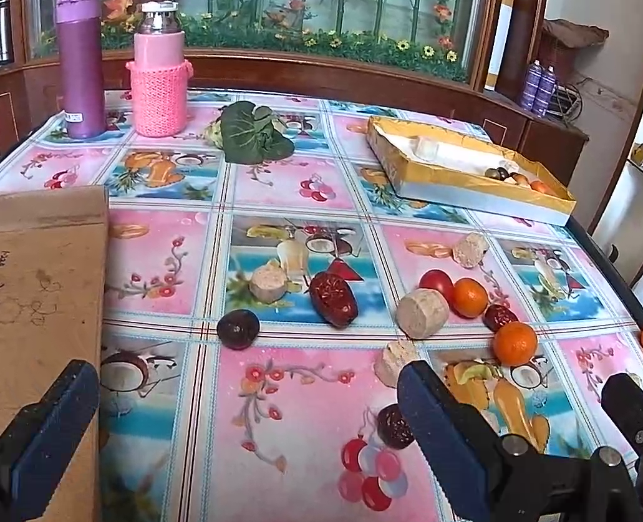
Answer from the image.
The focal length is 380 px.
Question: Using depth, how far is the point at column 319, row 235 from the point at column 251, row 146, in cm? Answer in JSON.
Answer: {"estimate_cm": 16.8}

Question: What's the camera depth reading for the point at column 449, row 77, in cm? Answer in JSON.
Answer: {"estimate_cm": 138.6}

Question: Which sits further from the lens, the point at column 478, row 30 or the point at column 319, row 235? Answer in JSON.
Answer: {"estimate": "point at column 478, row 30"}

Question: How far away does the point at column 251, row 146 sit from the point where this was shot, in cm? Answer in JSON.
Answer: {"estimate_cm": 44.5}

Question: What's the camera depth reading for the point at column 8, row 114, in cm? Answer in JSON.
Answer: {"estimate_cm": 103.1}

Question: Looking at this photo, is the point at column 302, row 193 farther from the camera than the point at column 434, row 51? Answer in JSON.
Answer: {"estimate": false}

